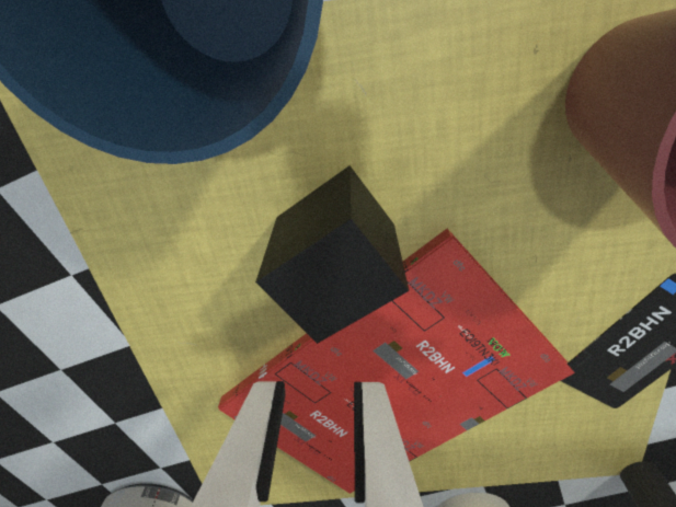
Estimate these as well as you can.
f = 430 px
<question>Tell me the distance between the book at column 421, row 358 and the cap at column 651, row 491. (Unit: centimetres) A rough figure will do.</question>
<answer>Looks like 19 cm.</answer>
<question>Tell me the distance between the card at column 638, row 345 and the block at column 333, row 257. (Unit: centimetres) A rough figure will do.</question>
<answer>Looks like 20 cm.</answer>
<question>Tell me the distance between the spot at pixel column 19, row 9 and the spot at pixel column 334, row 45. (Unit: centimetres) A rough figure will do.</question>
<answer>Looks like 10 cm.</answer>
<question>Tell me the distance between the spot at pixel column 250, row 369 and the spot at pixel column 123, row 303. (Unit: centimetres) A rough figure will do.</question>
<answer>Looks like 8 cm.</answer>
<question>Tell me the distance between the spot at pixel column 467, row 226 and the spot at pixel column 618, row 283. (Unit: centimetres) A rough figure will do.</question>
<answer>Looks like 9 cm.</answer>
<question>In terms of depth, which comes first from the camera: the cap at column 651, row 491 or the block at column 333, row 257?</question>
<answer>It looks like the block is nearer.</answer>
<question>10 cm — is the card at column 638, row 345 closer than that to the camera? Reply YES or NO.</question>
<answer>NO</answer>
